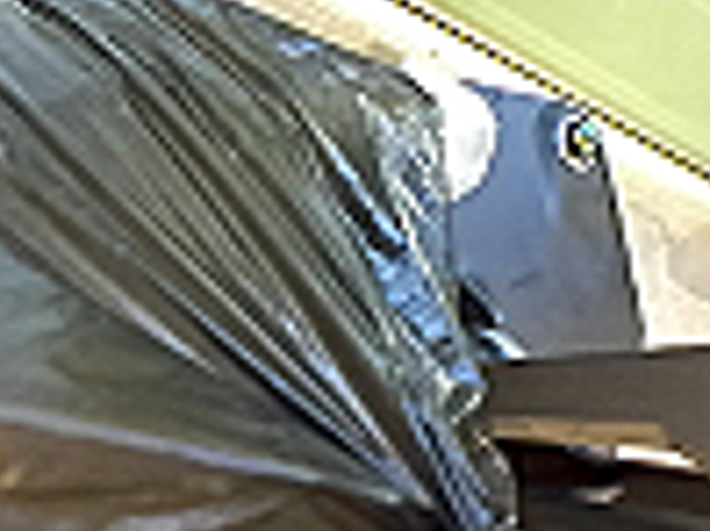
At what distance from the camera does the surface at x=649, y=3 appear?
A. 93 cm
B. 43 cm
A
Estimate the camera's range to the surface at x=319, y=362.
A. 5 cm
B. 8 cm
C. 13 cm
C
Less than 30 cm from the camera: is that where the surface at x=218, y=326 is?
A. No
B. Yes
B
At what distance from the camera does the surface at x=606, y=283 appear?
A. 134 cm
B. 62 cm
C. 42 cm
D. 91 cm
B
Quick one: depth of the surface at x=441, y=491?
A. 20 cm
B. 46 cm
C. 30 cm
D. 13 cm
D
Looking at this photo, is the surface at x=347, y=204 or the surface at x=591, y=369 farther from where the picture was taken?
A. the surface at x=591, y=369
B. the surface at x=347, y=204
A
